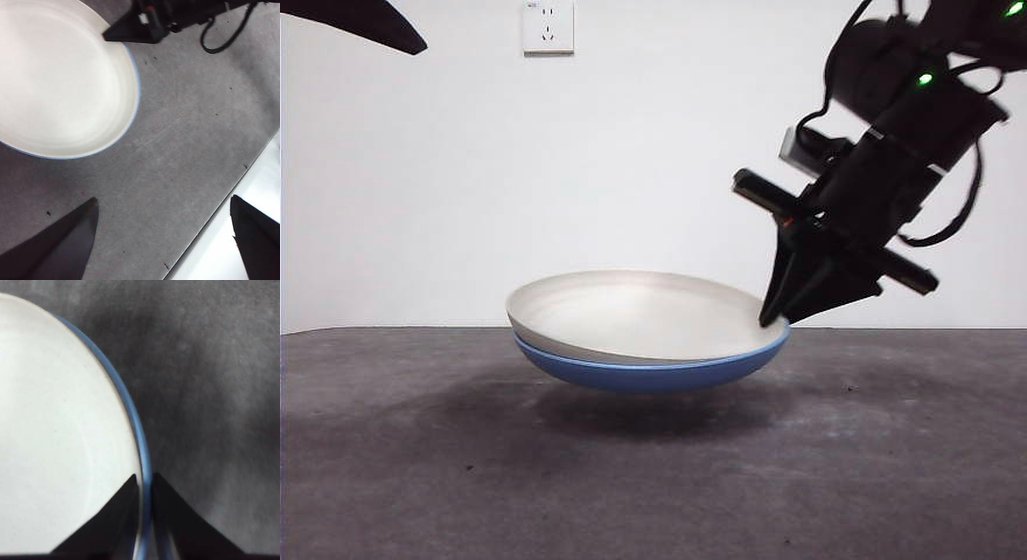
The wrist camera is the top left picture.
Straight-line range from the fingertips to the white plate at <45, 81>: 9.3 in.
